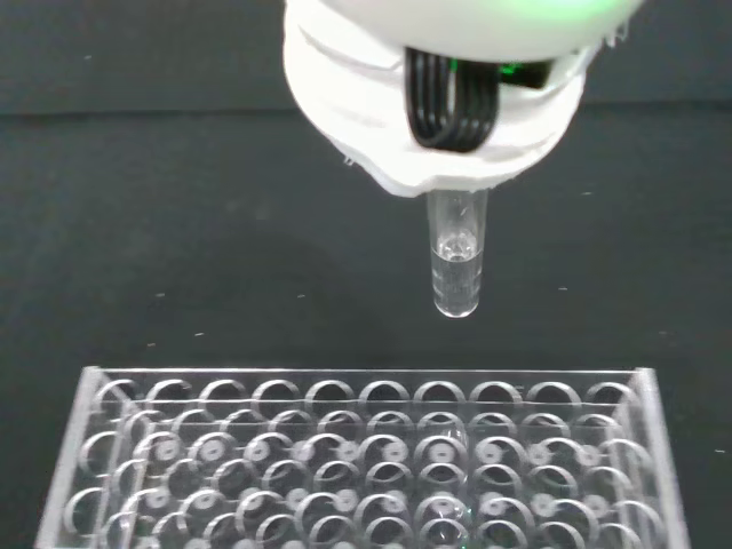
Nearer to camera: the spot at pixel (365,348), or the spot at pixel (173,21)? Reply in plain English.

Should be the spot at pixel (365,348).

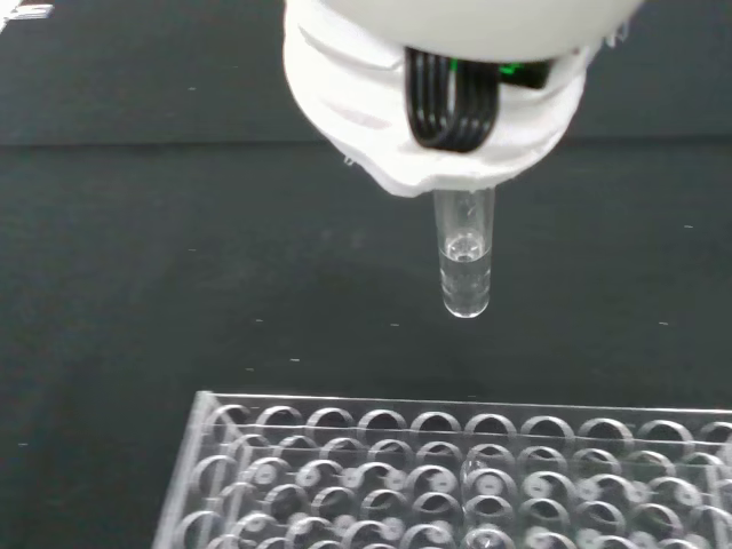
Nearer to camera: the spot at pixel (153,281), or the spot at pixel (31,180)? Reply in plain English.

Should be the spot at pixel (153,281).

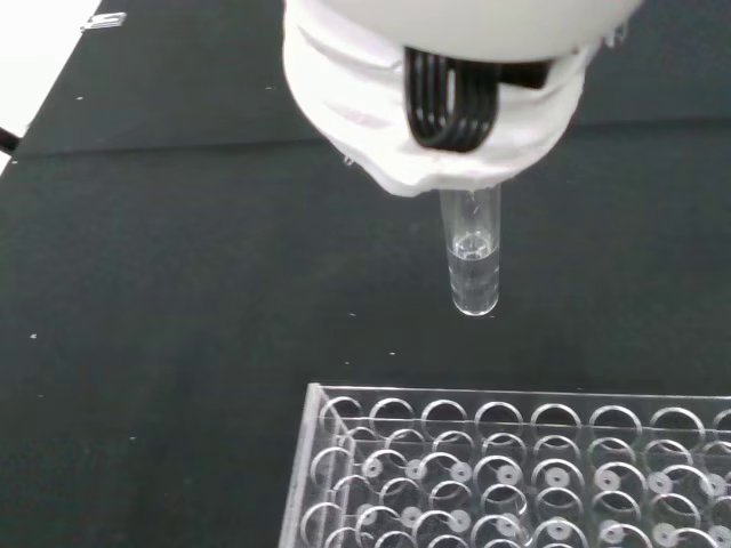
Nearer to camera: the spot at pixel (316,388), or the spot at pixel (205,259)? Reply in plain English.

Should be the spot at pixel (316,388).

